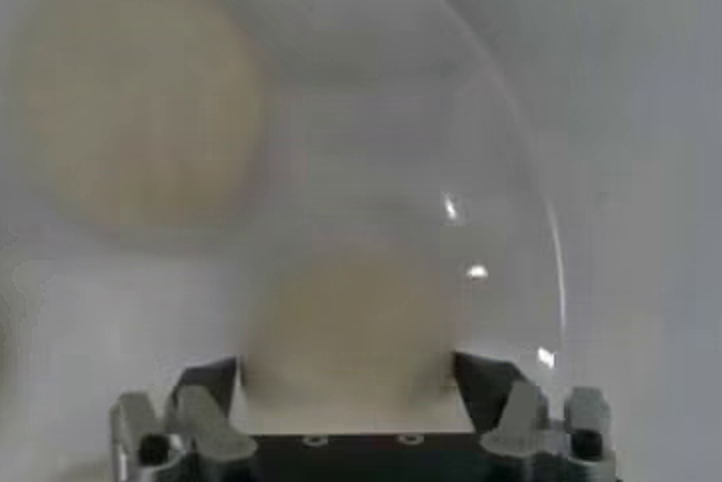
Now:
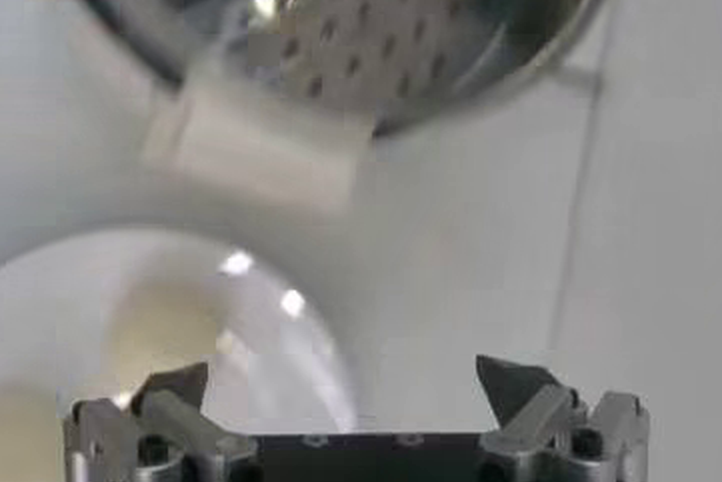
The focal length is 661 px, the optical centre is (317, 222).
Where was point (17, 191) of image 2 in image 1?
out of view
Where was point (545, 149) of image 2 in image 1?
out of view
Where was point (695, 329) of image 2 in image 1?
out of view
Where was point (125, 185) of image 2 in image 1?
out of view
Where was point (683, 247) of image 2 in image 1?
out of view
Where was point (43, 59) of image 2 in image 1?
out of view
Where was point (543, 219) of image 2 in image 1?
out of view
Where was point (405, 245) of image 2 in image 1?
out of view
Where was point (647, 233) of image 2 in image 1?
out of view
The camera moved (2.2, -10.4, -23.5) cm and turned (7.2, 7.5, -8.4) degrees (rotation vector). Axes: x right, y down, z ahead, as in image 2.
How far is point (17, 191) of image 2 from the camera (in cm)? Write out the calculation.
Match in image 1: out of view, so can't triangulate
Depth ~ 42.0 cm
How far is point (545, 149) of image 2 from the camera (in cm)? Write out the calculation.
Match in image 1: out of view, so can't triangulate
Depth ~ 57.8 cm
